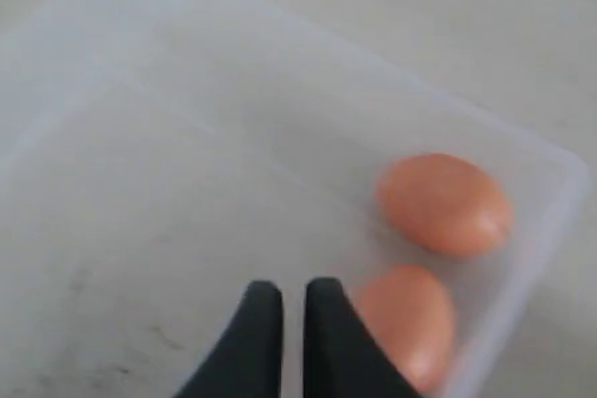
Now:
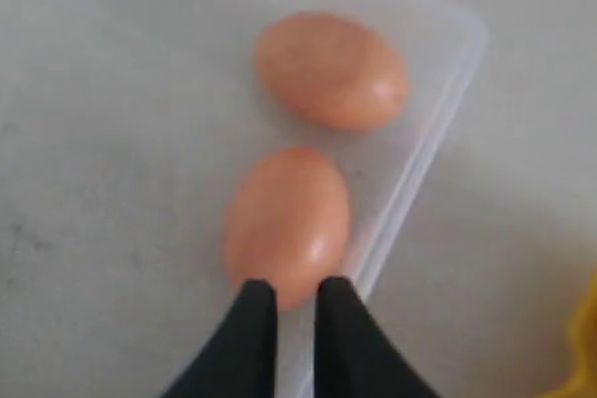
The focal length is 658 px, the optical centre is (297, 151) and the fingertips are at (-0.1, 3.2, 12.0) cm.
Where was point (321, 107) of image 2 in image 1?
[433, 234]
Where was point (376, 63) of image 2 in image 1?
[484, 198]
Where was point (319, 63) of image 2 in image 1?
[433, 196]
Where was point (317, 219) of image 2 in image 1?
[424, 323]
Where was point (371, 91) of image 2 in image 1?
[478, 221]
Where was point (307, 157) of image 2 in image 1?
[417, 272]
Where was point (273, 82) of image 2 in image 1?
[391, 211]
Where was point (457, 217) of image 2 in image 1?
[555, 347]
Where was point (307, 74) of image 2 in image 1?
[421, 205]
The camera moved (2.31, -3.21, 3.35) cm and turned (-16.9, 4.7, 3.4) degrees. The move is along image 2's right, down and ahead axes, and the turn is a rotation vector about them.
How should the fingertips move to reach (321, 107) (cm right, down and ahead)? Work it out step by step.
Same point in image 1: (433, 234)
Lens distortion: small
Without the rotation = (433, 234) rotated by (16.9, -4.7, -3.4) degrees = (377, 32)
Shift in y = 32 - 107 = -75 px
Pixels from centre = 32 - 151 = -119 px
Depth = (focal length * move down - pixels from centre * move ahead) / shift = (658 * (-3.21) - (-119) * 3.35) / (-75) = (-2112.18 - (-398.65)) / (-75) = -1713.53 / (-75) = 22.8 cm
Right of the camera = (x - centre x) * depth / focal length = (321 - 297) * 22.8 / 658 = 0.8 cm
Down from the camera = (y - centre y) * depth / focal length = (107 - 151) * 22.8 / 658 = -1.5 cm
Offset = (right, down, depth) - fingertips = (0.8, -1.5, 22.8) - (-0.1, 3.2, 12.0) = (0.9, -4.7, 10.8) cm
If I closed now, would that point be between the fingertips? no
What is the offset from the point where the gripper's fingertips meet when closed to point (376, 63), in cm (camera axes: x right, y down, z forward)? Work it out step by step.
Same point in image 1: (484, 198)
Lens distortion: small
Without the rotation = (484, 198) rotated by (16.9, -4.7, -3.4) degrees = (427, -7)
Shift in y = -7 - 63 = -70 px
Pixels from centre = -7 - 151 = -158 px
Depth = (focal length * move down - pixels from centre * move ahead) / shift = (658 * (-3.21) - (-158) * 3.35) / (-70) = (-2112.18 - (-529.3)) / (-70) = -1582.88 / (-70) = 22.6 cm
Right of the camera = (x - centre x) * depth / focal length = (376 - 297) * 22.6 / 658 = 2.7 cm
Down from the camera = (y - centre y) * depth / focal length = (63 - 151) * 22.6 / 658 = -3.0 cm
Offset = (right, down, depth) - fingertips = (2.7, -3.0, 22.6) - (-0.1, 3.2, 12.0) = (2.8, -6.2, 10.6) cm
If I closed now, would that point be between the fingertips? no
